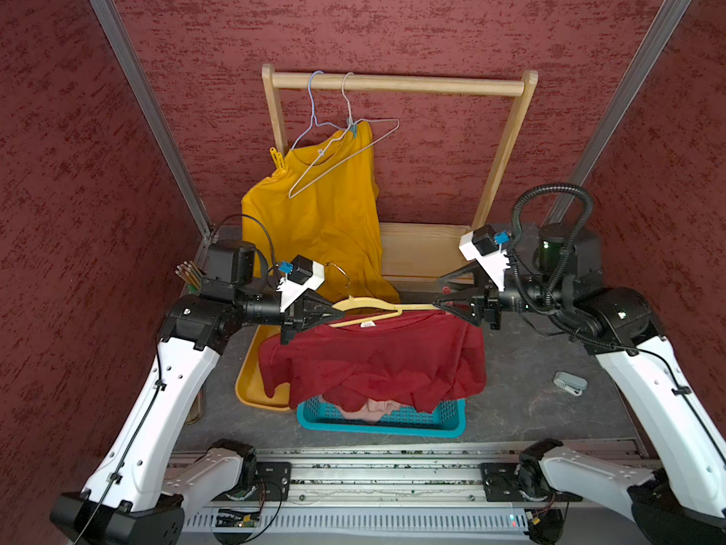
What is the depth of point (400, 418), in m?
0.838
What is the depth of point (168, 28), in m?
0.795
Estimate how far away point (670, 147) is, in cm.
78.4
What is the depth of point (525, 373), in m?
0.915
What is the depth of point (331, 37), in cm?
79.9
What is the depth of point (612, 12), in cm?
77.0
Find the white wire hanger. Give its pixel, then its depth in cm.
(366, 146), 91.4 cm
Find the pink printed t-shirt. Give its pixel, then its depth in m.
(373, 410), 0.808 m
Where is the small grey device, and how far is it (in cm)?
(564, 381), 87.8 cm
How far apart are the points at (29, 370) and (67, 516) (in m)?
0.369
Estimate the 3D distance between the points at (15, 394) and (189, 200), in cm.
69.4
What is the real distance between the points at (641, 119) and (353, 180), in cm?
71.9
